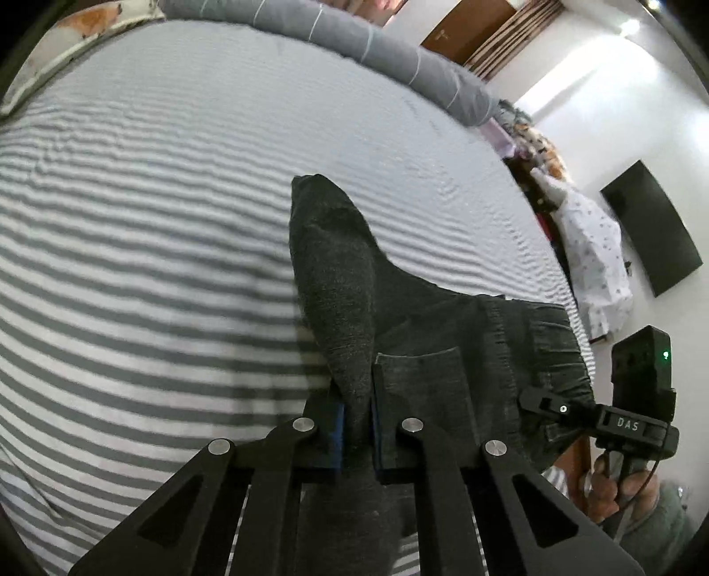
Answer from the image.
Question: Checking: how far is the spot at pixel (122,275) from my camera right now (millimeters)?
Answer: 136 mm

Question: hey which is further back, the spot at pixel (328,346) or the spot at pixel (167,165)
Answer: The spot at pixel (167,165)

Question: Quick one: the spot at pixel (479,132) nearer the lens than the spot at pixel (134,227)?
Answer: No

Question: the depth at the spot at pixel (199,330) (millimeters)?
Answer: 157 mm

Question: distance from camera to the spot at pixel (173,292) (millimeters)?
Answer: 155 mm

